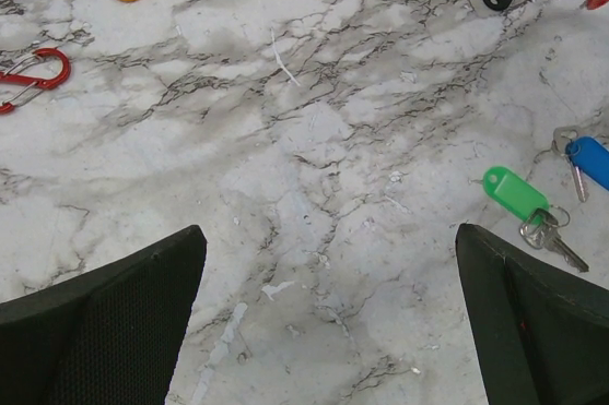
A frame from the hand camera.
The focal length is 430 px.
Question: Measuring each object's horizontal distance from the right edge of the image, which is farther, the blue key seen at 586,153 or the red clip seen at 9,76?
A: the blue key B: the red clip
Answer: B

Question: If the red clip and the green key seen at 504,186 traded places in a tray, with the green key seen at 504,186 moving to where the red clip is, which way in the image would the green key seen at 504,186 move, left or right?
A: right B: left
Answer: B

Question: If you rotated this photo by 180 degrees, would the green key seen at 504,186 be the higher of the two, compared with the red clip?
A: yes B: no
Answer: A

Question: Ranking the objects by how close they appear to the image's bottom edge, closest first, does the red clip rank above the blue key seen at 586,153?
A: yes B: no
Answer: B

